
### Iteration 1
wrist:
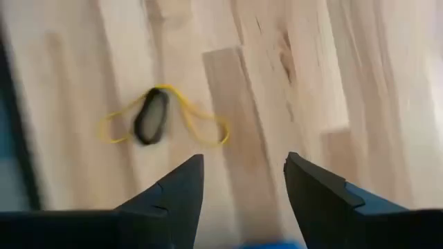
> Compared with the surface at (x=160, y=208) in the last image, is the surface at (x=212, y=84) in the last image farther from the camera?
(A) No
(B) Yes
B
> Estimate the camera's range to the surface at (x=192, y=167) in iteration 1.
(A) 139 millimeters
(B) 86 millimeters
B

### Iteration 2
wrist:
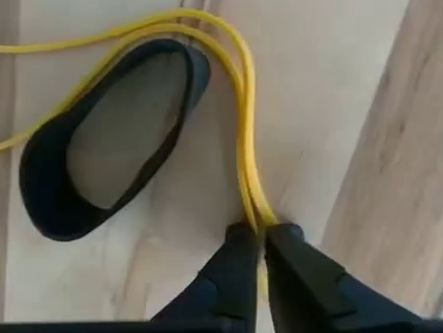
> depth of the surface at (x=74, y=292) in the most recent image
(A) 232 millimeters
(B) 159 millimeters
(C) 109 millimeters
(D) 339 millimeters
C

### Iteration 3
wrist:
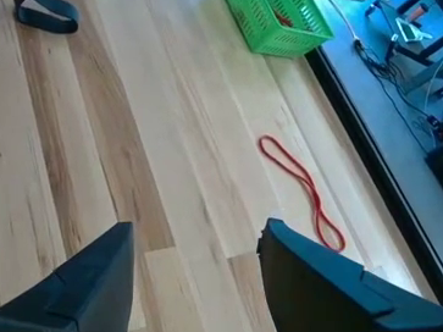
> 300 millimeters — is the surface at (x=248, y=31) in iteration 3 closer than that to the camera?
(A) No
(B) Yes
A
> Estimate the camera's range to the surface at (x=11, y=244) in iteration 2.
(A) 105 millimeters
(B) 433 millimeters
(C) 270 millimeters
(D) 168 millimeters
A
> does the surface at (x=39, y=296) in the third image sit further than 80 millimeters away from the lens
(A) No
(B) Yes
A
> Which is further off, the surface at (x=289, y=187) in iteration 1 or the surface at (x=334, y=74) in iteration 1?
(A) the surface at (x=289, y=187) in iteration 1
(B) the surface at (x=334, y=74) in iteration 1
B
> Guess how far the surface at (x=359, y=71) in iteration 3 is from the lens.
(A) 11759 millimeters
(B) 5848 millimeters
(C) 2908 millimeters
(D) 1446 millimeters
C
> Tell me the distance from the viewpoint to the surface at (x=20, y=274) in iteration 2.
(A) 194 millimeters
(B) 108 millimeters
B
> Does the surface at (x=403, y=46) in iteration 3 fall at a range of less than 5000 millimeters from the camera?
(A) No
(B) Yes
B
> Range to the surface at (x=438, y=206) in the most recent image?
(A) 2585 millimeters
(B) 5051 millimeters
A
